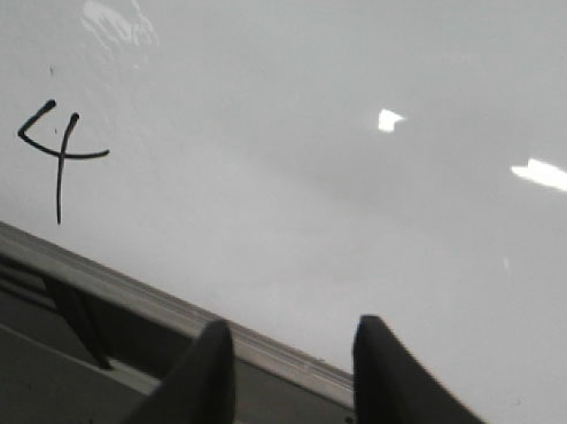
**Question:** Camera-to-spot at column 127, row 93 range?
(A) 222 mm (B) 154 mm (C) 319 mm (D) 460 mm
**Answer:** (C)

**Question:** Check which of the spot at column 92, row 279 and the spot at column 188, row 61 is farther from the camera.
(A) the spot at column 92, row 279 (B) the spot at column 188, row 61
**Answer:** (A)

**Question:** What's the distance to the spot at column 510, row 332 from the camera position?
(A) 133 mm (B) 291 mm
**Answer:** (B)

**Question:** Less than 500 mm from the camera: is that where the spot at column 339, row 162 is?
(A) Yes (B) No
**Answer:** (A)

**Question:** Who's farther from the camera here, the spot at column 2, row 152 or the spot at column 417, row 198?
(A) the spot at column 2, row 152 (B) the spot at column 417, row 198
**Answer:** (A)

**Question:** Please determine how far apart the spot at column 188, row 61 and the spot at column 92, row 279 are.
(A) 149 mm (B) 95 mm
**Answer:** (A)

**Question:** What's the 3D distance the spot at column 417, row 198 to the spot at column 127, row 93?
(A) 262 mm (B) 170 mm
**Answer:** (B)

